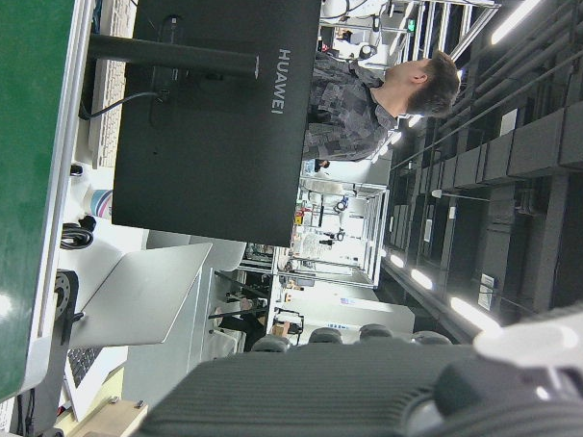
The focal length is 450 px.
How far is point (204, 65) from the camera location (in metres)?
0.67

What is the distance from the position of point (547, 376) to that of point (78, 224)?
814mm

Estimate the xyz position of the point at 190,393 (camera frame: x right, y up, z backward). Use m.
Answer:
(-0.022, -0.038, -0.095)

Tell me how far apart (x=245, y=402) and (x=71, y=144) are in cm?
30.0

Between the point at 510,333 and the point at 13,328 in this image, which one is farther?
the point at 13,328

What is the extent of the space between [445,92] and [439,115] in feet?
0.28

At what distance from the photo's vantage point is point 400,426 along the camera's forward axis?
7.8 cm

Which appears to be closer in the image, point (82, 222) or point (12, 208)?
point (12, 208)

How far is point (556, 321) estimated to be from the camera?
3.49 inches

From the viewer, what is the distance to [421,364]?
0.10 m

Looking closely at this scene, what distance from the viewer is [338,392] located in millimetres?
92

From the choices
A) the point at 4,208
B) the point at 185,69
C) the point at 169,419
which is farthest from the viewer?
the point at 185,69

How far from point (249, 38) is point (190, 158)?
22.0cm

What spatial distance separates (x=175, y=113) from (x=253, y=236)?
24.3 centimetres

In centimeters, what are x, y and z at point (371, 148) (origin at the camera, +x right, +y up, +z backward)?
(26.0, 22.6, -145.5)

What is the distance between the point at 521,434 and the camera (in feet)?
0.21

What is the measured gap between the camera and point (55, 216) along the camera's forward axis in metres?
0.32

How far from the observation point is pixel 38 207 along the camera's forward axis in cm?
28.4

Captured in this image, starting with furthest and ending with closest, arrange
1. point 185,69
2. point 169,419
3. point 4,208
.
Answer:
point 185,69, point 4,208, point 169,419

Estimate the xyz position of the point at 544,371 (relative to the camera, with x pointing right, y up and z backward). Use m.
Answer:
(0.044, -0.027, -0.077)

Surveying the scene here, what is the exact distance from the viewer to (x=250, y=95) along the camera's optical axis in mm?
733

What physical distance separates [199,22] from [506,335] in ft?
2.52

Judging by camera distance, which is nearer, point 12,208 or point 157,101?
point 12,208
